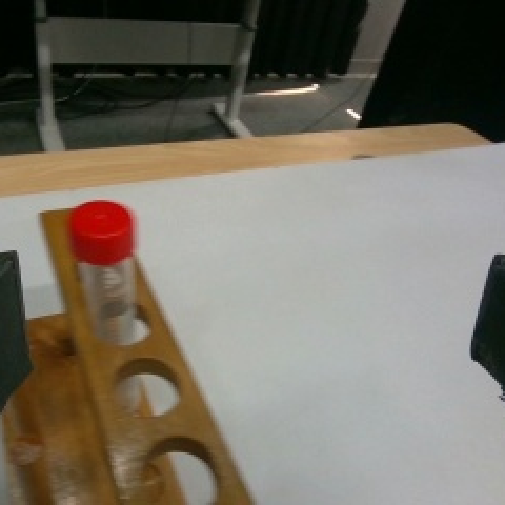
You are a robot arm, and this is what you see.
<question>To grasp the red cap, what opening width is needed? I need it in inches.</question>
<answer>around 0.7 inches</answer>
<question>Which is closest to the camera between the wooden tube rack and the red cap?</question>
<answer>the red cap</answer>
